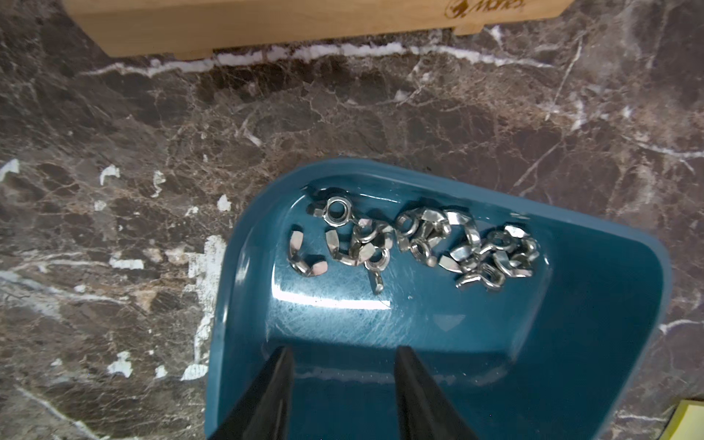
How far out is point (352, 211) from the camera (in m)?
0.159

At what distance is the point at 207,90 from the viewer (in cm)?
13.6

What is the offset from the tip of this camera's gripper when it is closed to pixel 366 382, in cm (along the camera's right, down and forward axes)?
(1.7, 6.7, 9.4)

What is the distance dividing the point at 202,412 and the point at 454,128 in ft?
0.859

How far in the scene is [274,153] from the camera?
149 mm

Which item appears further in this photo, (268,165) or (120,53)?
(268,165)

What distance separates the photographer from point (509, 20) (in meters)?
0.108

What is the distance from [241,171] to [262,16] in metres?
0.081

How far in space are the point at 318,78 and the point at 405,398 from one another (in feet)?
0.493

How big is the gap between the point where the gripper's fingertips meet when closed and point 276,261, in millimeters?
81

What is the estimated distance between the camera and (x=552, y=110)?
0.172 meters

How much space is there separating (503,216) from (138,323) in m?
0.257

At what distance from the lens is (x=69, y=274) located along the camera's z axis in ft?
0.478

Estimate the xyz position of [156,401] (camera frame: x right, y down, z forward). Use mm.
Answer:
(-133, 121, 174)

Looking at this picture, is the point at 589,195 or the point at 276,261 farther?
the point at 589,195

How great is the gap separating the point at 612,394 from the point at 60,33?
1.184 feet

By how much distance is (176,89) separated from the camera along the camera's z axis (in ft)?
0.437

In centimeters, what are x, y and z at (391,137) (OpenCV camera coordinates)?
(3.0, -4.9, 15.8)

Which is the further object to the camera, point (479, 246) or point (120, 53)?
point (479, 246)

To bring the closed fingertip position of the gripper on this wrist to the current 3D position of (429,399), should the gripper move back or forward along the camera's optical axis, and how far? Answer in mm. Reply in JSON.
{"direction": "back", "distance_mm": 29}

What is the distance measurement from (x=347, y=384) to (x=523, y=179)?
19.4 centimetres

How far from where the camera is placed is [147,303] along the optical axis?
0.157 meters

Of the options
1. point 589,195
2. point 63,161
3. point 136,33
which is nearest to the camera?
point 136,33

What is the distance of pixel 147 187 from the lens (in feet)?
0.465

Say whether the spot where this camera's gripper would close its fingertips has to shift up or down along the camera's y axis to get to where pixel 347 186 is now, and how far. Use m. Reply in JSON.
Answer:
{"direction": "up", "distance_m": 0.070}

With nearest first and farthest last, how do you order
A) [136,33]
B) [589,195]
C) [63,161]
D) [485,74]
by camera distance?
[136,33]
[63,161]
[485,74]
[589,195]

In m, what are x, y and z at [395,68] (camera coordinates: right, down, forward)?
(0.031, -0.086, 0.148)
